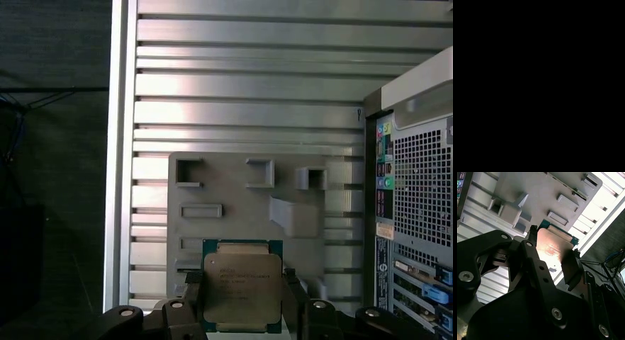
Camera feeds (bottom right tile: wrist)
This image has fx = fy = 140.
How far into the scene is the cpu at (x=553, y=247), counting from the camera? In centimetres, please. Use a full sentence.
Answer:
Seen from the camera, the cpu at (x=553, y=247) lies at a depth of 15.0 centimetres.
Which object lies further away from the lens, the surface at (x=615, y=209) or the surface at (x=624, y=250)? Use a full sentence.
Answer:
For the surface at (x=615, y=209) versus the surface at (x=624, y=250), the deeper object is the surface at (x=624, y=250).
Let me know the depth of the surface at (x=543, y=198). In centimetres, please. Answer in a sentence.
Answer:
The camera's distance to the surface at (x=543, y=198) comes out to 34.4 centimetres.
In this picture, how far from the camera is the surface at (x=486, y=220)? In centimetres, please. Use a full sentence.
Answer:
Measured from the camera, the surface at (x=486, y=220) is 38.8 centimetres away.
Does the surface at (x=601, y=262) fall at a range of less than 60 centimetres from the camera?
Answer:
no
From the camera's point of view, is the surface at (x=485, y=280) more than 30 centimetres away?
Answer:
yes
